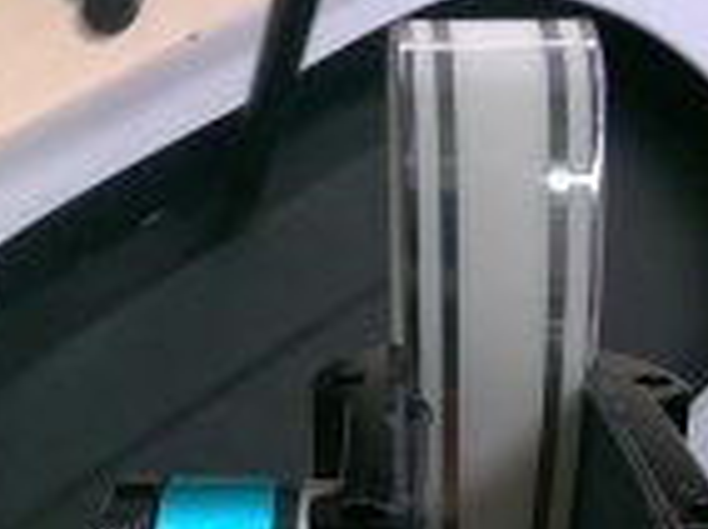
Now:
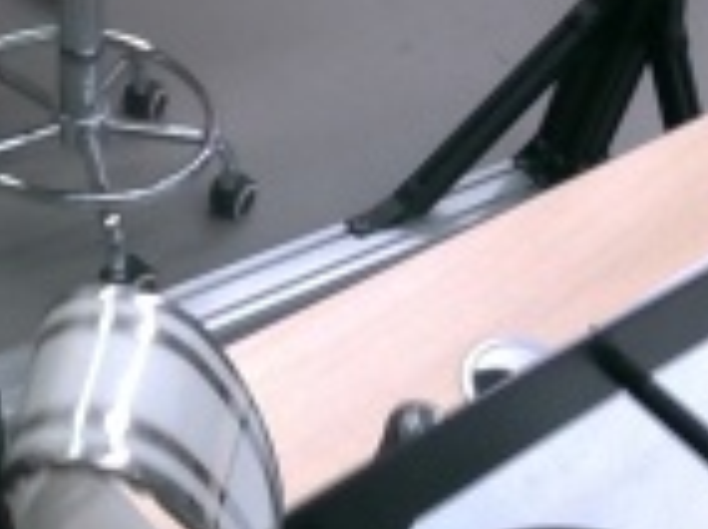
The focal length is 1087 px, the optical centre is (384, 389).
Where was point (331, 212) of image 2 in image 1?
out of view
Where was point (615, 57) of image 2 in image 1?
out of view
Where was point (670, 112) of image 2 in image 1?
out of view
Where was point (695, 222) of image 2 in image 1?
out of view
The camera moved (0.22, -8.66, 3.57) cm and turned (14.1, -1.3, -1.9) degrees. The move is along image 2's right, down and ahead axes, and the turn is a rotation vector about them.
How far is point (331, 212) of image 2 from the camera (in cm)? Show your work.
Same point in image 1: out of view, so can't triangulate
Depth by eye ≈ 143.7 cm
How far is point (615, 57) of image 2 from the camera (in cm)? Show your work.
Same point in image 1: out of view, so can't triangulate
Depth by eye ≈ 140.8 cm
